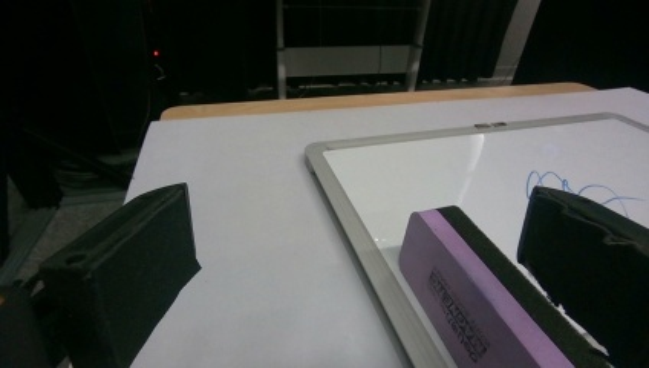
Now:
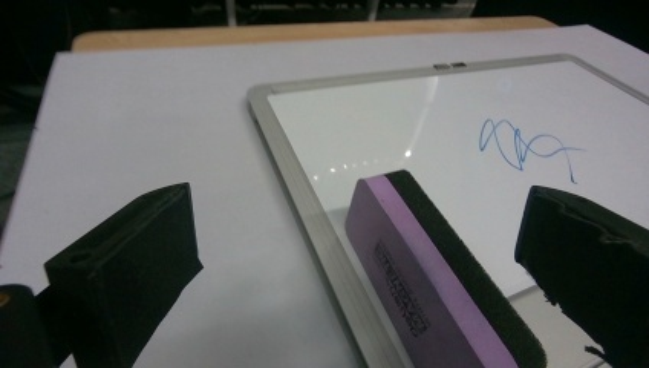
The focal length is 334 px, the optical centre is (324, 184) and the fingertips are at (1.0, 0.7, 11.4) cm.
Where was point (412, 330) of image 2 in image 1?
[471, 355]
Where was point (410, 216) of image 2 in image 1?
[463, 244]
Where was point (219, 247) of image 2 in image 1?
[280, 279]
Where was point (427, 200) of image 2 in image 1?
[479, 230]
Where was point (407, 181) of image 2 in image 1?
[458, 214]
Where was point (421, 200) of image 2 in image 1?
[472, 230]
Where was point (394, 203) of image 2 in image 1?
[446, 232]
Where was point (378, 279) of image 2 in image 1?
[434, 309]
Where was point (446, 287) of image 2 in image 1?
[503, 304]
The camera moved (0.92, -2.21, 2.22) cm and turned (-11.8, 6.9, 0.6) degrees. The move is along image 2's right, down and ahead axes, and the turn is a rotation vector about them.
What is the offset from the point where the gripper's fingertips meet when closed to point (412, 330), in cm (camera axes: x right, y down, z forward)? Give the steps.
In image 1: (471, 355)
Lens distortion: small
Corrected for the turn = (471, 355) rotated by (11.8, -6.9, -0.6) degrees = (417, 269)
Parallax in y = 269 - 330 = -61 px
Pixels from centre = 269 - 184 = 85 px
Depth = (focal length * move down - pixels from centre * move ahead) / parallax = (334 * (-2.21) - 85 * 2.22) / (-61) = (-738.14 - 188.7) / (-61) = -926.84 / (-61) = 15.2 cm
Right of the camera = (x - centre x) * depth / focal length = (412 - 324) * 15.2 / 334 = 4.0 cm
Down from the camera = (y - centre y) * depth / focal length = (330 - 184) * 15.2 / 334 = 6.6 cm
From the fingertips = (right, down, depth) - fingertips = (4.0, 6.6, 15.2) - (1.0, 0.7, 11.4) = (3.0, 5.9, 3.8) cm
Would the fingertips close on that exact spot? no
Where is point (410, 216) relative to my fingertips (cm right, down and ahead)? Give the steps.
In image 1: (463, 244)
Lens distortion: small
Corrected for the turn = (463, 244) rotated by (11.8, -6.9, -0.6) degrees = (416, 172)
Parallax in y = 172 - 216 = -44 px
Pixels from centre = 172 - 184 = -12 px
Depth = (focal length * move down - pixels from centre * move ahead) / parallax = (334 * (-2.21) - (-12) * 2.22) / (-44) = (-738.14 - (-26.64)) / (-44) = -711.5 / (-44) = 16.2 cm
Right of the camera = (x - centre x) * depth / focal length = (410 - 324) * 16.2 / 334 = 4.2 cm
Down from the camera = (y - centre y) * depth / focal length = (216 - 184) * 16.2 / 334 = 1.6 cm
From the fingertips = (right, down, depth) - fingertips = (4.2, 1.6, 16.2) - (1.0, 0.7, 11.4) = (3.2, 0.9, 4.8) cm
Would the fingertips close on that exact spot? no
